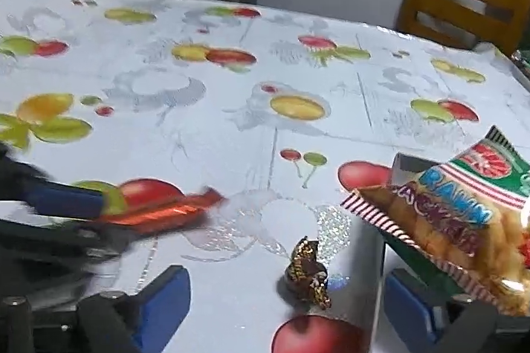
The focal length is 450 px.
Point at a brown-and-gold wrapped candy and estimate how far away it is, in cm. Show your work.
Pixel: (307, 269)
Edges: (285, 276), (327, 273)
Span in the image = √((327 − 285)² + (276 − 273)²) = 42 px
Physical span ≈ 2.3 cm
Distance from the camera = focal length × physical span ÷ span in the image = 450 × 2.3 ÷ 42 = 24.6 cm
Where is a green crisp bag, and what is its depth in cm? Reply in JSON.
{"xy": [492, 211], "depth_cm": 18.4}
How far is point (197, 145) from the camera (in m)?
0.36
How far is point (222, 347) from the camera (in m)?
0.21
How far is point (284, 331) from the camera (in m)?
0.22
